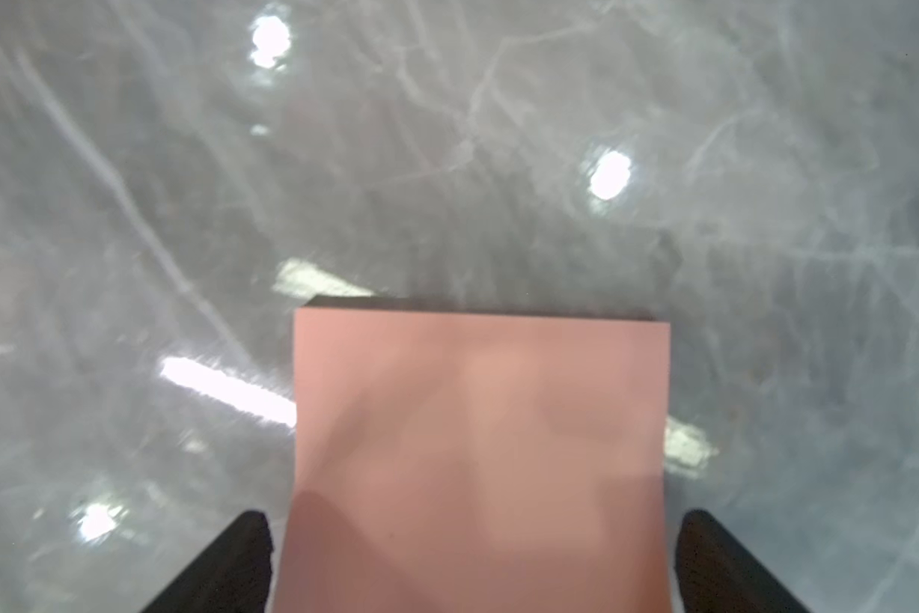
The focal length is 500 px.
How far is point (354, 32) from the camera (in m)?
0.104
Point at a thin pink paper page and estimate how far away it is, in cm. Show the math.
Position in the image: (472, 584)
Endpoints: (292, 508), (662, 508)
Size in the image = 662 - 292 = 370 px
True size: about 7.7 cm
Distance from the camera = focal length * true size / size in the image = 500 * 7.7 / 370 = 10.4 cm
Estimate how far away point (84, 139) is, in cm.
10.8
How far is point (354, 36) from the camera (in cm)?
10.4
